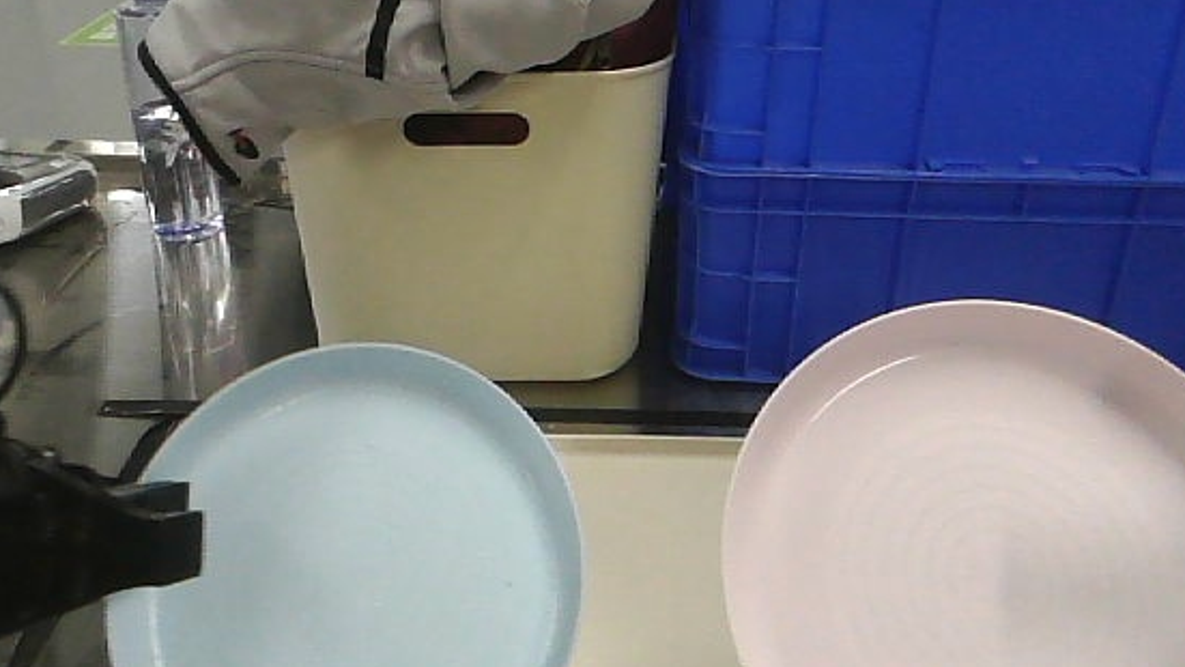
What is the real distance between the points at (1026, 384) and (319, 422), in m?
0.278
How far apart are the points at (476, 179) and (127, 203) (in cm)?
51.2
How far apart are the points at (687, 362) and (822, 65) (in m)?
0.230
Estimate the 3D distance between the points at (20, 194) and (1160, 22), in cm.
86.6
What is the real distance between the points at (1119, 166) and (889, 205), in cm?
13.8
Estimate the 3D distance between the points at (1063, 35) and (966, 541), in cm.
37.2
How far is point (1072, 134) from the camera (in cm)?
64.6
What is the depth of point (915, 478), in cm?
37.9
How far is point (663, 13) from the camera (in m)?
0.660
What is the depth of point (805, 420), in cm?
39.1
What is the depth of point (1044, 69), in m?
0.634
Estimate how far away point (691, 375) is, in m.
0.736
